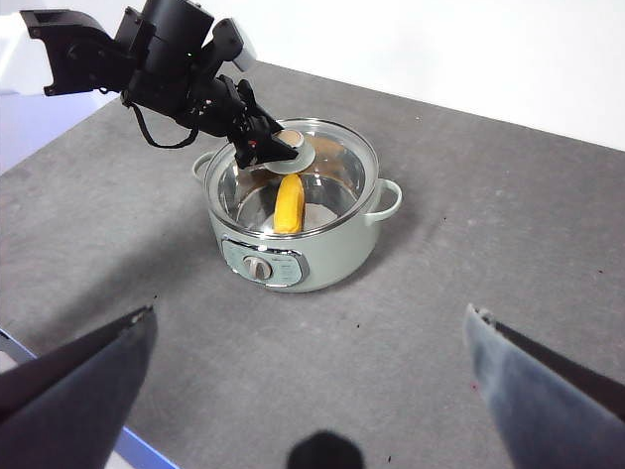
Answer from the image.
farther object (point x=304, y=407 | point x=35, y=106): point x=35, y=106
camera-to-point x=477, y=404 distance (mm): 520
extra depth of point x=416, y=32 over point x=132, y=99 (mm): 382
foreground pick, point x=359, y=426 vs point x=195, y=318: point x=359, y=426
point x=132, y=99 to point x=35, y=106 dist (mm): 653
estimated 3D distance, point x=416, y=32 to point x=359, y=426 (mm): 683
